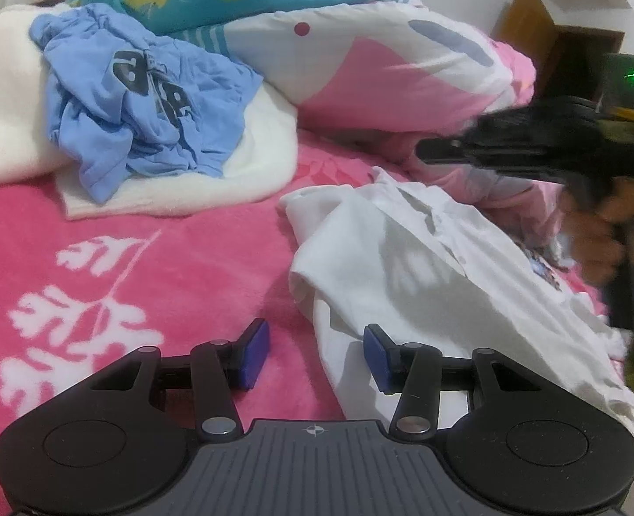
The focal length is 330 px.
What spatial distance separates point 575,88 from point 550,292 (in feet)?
7.617

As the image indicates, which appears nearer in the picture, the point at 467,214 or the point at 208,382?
the point at 208,382

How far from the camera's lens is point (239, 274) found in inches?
6.87

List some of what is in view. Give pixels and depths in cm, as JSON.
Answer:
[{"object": "rumpled white collared shirt", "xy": [403, 263], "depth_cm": 17.8}, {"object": "bulky pink-and-white patterned duvet", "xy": [381, 65], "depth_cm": 38.2}, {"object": "crumpled light-blue printed T-shirt", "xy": [140, 109], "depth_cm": 17.4}, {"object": "cream fleece blanket", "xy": [254, 162], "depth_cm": 28.8}]

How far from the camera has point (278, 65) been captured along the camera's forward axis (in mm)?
382

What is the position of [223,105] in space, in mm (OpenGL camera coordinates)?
(-91, 147, -285)

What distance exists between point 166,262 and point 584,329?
424mm

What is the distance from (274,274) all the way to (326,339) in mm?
62

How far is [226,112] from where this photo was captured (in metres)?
0.283

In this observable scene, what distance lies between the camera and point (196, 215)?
0.668ft

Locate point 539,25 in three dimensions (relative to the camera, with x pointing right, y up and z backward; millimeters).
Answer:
(1650, 1705, -1526)

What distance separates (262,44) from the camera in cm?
36.5

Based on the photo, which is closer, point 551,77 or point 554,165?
point 554,165

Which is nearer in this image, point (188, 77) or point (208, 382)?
point (208, 382)

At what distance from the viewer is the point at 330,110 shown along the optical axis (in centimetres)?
44.2

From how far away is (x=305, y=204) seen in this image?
0.226 meters

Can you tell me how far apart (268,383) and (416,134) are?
1.567 feet

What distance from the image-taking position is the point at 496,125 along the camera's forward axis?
0.504 feet
